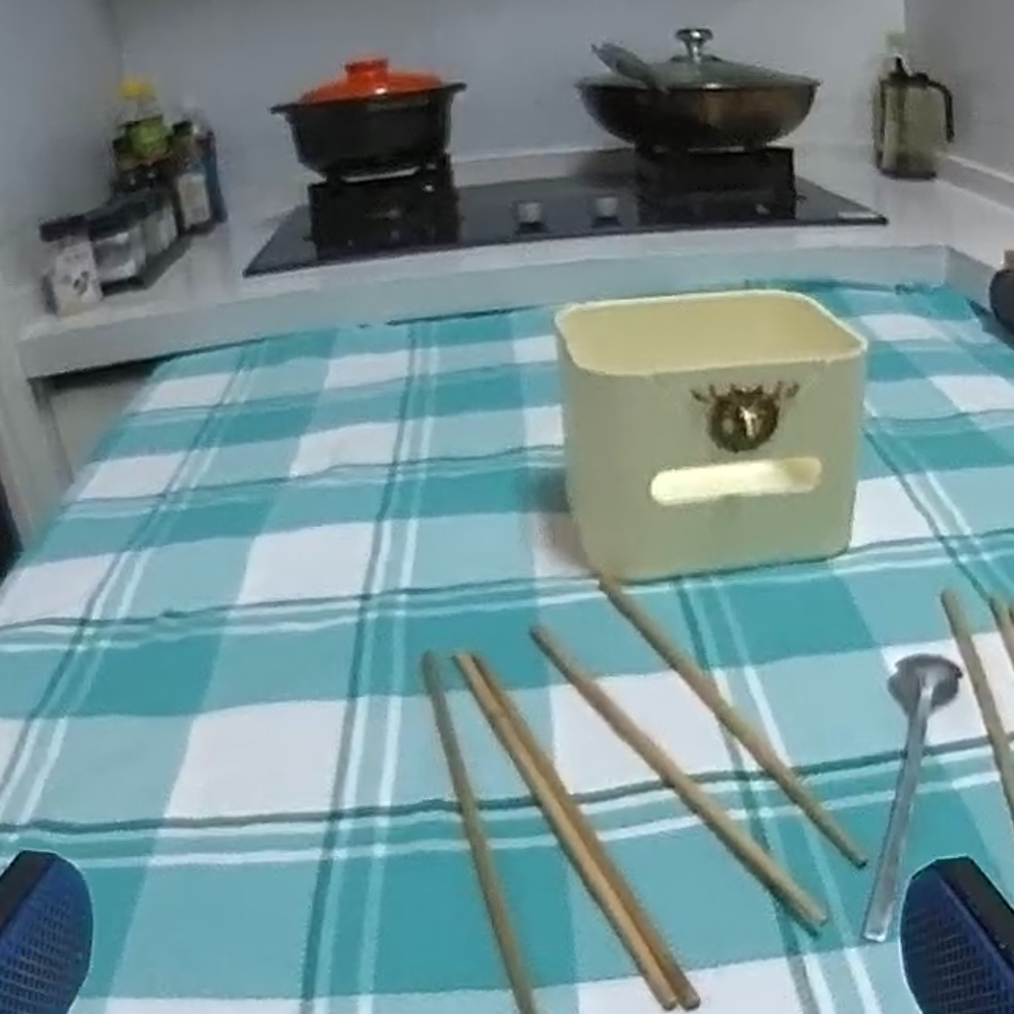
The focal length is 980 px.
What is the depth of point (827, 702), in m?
0.436
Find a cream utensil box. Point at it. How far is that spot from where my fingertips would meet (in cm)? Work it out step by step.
Where the fingertips would meet: at (488, 841), depth ~ 13.1 cm
Cream utensil box: at (713, 413), depth ~ 48.6 cm
Forward = object depth - fingertip depth = 48.6 - 13.1 = 35.5 cm
Right of the fingertips ~ 11.5 cm
Down from the fingertips ~ -12.4 cm
Straight-line distance = sqrt(forward**2 + right**2 + down**2) = sqrt(35.5**2 + 11.5**2 + (-12.4)**2) = 39.3 cm
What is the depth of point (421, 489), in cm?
65.9
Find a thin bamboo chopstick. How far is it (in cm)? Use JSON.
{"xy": [467, 806], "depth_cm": 40.1}
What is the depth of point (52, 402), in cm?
100.5
